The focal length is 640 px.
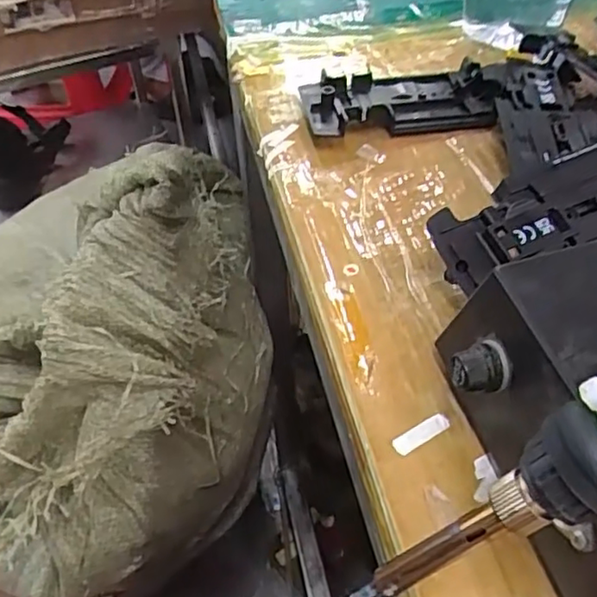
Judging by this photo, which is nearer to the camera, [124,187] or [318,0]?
[318,0]

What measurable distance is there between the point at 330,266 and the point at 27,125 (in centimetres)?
130.6

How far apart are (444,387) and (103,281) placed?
0.977ft

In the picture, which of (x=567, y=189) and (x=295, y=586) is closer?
(x=567, y=189)

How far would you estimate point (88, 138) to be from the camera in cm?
137.2

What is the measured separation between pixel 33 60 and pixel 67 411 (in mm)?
701

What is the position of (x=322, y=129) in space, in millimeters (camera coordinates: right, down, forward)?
(11, -81, 308)

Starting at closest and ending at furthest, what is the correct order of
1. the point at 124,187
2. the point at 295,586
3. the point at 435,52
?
1. the point at 435,52
2. the point at 124,187
3. the point at 295,586

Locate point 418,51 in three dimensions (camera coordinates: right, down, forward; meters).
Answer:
(0.069, -0.143, 0.368)

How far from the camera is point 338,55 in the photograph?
36.4 cm

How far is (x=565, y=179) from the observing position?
24.9cm

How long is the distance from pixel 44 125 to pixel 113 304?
111.3 centimetres

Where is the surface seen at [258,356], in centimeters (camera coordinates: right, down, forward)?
(-3.5, 5.1, 55.8)

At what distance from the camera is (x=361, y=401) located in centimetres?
22.0

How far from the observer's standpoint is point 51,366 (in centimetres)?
40.4

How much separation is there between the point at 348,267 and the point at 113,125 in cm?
124.5

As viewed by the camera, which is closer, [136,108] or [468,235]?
[468,235]

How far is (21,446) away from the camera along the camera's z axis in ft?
1.329

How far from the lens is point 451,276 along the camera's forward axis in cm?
23.3

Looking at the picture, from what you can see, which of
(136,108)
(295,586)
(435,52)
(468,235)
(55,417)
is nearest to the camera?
(468,235)

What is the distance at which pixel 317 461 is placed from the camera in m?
0.821

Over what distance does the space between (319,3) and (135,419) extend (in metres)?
0.304

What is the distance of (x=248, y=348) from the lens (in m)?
0.550
